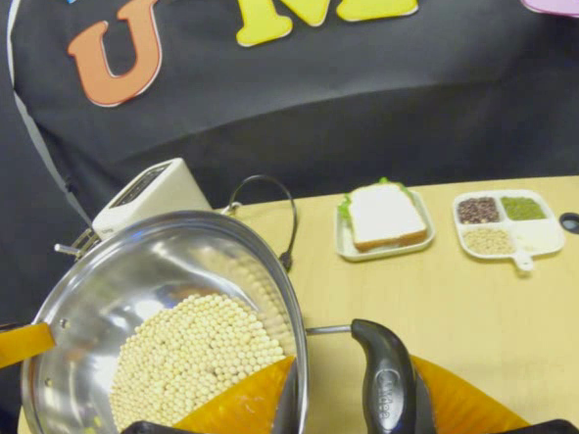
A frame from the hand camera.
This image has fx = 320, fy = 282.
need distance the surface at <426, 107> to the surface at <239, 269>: approximately 54.6 centimeters
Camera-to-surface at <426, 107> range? approximately 56.6 centimeters
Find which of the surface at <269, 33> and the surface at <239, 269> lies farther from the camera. the surface at <269, 33>
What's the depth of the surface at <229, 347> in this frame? approximately 21.6 centimeters
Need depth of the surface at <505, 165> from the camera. approximately 59.6 centimeters
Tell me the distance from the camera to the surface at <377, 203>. approximately 48.7 centimeters
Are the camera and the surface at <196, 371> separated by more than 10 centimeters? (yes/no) yes
